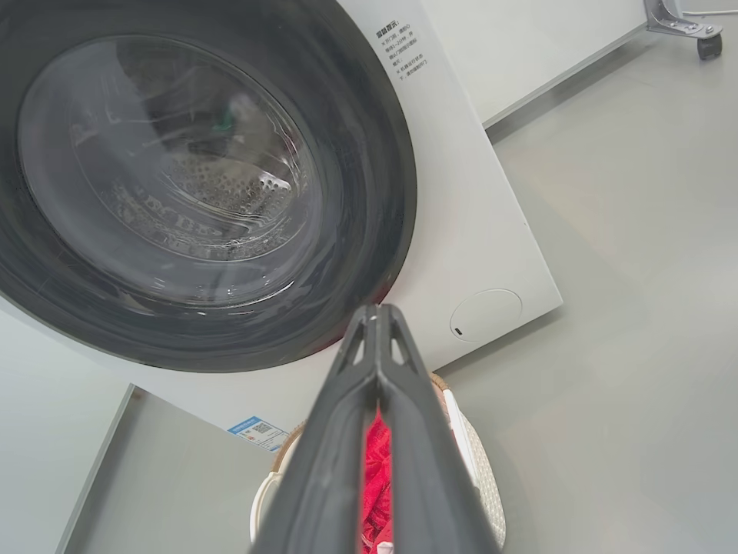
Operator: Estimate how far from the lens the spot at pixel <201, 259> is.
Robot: 20.3 inches.
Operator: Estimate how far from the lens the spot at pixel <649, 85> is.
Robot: 35.2 inches.
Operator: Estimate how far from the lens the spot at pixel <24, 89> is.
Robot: 14.3 inches.
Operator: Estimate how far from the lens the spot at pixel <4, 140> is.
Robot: 15.1 inches.
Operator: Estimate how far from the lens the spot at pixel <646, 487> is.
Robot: 15.1 inches.
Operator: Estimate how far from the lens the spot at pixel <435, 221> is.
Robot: 19.1 inches.
